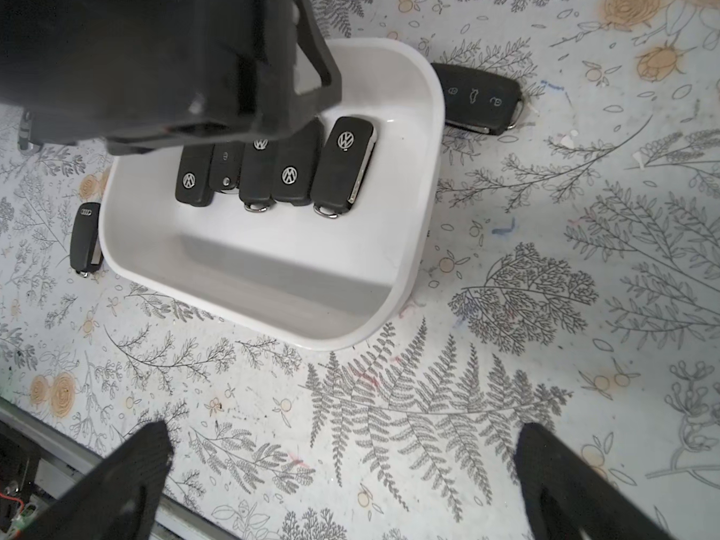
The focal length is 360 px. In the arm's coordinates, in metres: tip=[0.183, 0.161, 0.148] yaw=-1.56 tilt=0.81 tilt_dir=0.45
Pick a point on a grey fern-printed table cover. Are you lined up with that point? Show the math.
Grey fern-printed table cover: at (557, 306)
Going straight down, the gripper lands at: (437, 385)
Error right in the picture ≈ 0.067 m
Error up in the picture ≈ 0.041 m
Picture right, in the arm's axes = (cos(yaw), sin(yaw)) = (cos(-1.56), sin(-1.56)) = (0.011, -1.000)
Picture up, in the arm's axes = (-sin(yaw), cos(yaw)) = (1.000, 0.011)
Move = error right * picture right + error up * picture up = 0.067 * (0.011, -1.000) + 0.041 * (1.000, 0.011) = (0.042, -0.067) m
Target = tip + move = (0.183, 0.161) + (0.042, -0.067) = (0.225, 0.094) m
Distance to move = sqrt(0.042^2 + (-0.067)^2) = 0.079 m
Lined up (within 0.02 m)? 0.079 >= 0.02, so no
